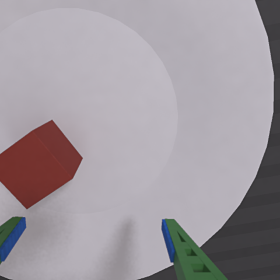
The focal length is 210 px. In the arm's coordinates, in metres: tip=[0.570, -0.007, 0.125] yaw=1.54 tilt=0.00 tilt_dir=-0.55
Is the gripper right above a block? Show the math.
Block: at (37, 164)
Where the gripper would land: (103, 176)
Gap right in the image ≈ -0.031 m
Gap up in the image ≈ 0.021 m
Image right, in the arm's axes = (cos(yaw), sin(yaw)) = (cos(1.54), sin(1.54)) = (0.031, 1.000)
Image up, in the arm's axes = (-sin(yaw), cos(yaw)) = (-1.000, 0.031)
Move = gap right * image right + gap up * image up = -0.031 * (0.031, 1.000) + 0.021 * (-1.000, 0.031) = (-0.022, -0.030) m
Goal = tip + move = (0.570, -0.007) + (-0.022, -0.030) = (0.548, -0.037) m
Length of the move = sqrt((-0.022)^2 + (-0.030)^2) = 0.037 m
Lined up (within 0.02 m)? 0.037 >= 0.02, so no
